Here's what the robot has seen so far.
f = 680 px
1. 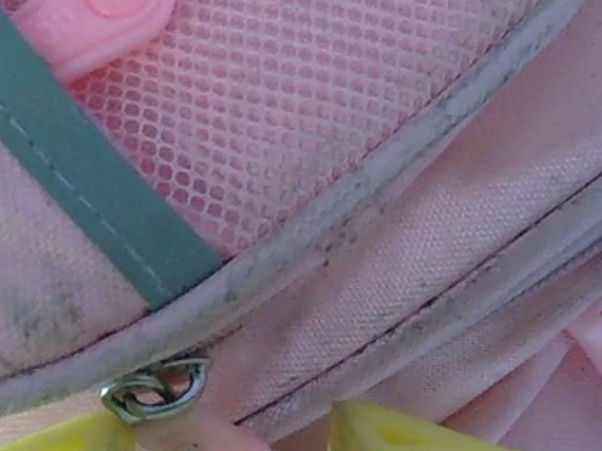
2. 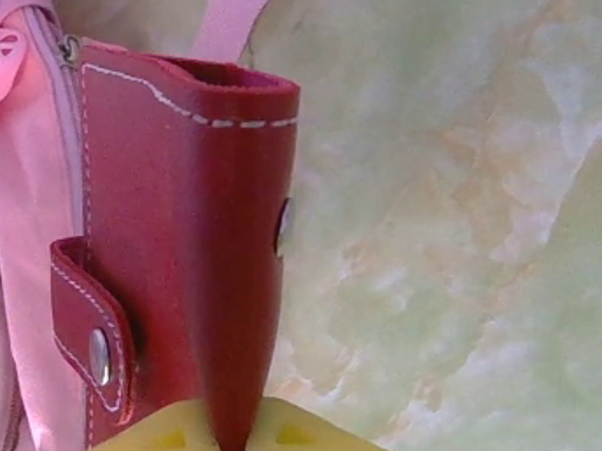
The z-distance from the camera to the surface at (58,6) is 32.3 cm.
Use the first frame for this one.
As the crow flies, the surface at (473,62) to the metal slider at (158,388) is 5.3 cm.
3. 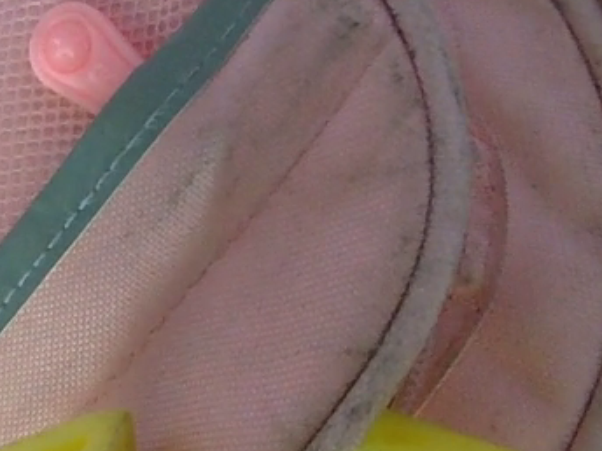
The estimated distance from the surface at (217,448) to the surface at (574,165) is 6.5 cm.
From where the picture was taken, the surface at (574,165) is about 10.5 cm away.
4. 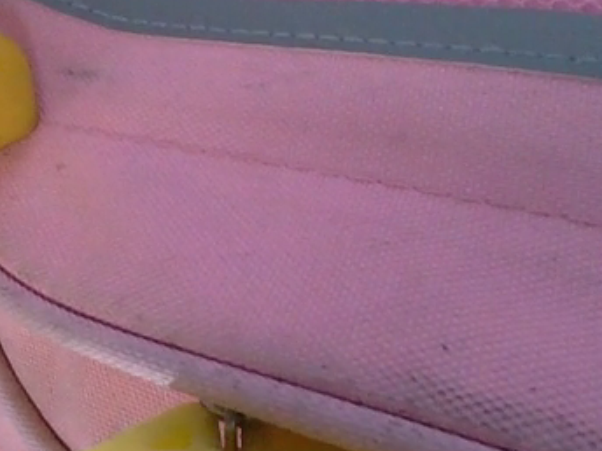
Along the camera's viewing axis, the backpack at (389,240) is 8.7 cm out.
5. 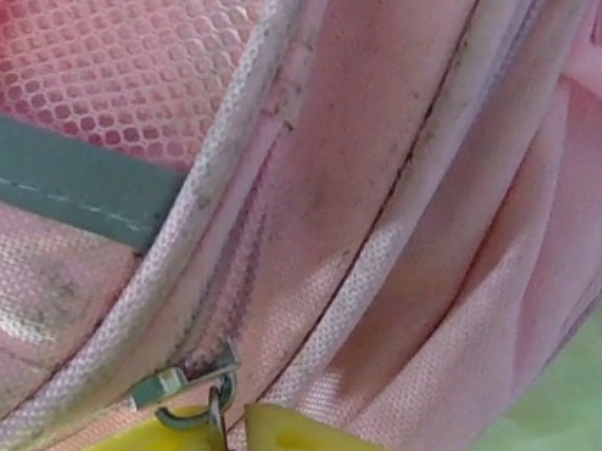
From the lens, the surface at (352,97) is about 10.4 cm away.
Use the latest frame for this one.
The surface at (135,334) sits 8.4 cm from the camera.
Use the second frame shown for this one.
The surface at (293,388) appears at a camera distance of 25.4 cm.
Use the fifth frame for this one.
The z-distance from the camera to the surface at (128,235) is 8.4 cm.
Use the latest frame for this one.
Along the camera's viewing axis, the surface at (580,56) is 11.8 cm out.
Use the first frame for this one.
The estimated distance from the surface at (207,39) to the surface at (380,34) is 2.0 cm.
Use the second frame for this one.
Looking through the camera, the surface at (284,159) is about 8.0 cm away.
